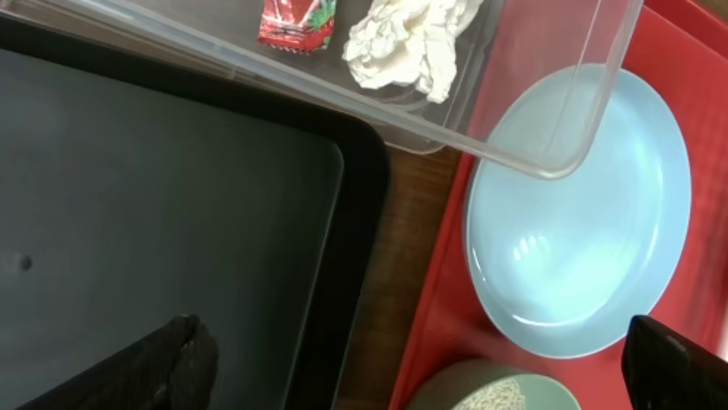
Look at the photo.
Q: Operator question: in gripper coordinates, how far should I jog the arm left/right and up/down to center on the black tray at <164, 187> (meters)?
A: Left 0.113 meters / down 0.026 meters
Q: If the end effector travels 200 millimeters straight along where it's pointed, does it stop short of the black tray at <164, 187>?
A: Nope
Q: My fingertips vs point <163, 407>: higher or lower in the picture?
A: Higher
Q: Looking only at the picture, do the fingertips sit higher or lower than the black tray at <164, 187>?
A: Lower
